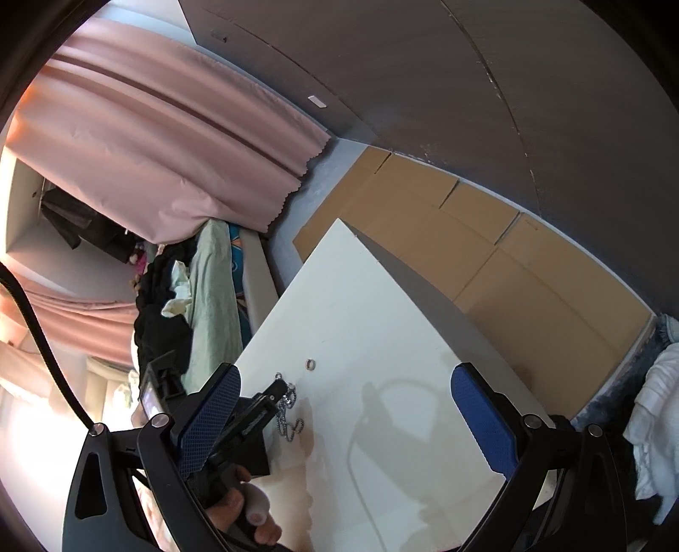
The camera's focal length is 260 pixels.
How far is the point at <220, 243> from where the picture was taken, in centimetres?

Its depth is about 109.8 centimetres.

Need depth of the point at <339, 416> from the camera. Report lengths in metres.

Roughly 0.223 metres.

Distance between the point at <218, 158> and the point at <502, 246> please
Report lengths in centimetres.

About 139.1 centimetres, straight-line.

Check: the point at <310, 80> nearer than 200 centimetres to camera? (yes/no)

Yes.

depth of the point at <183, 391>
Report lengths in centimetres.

That's 17.1 centimetres.

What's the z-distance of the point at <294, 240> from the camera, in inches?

About 54.1 inches.

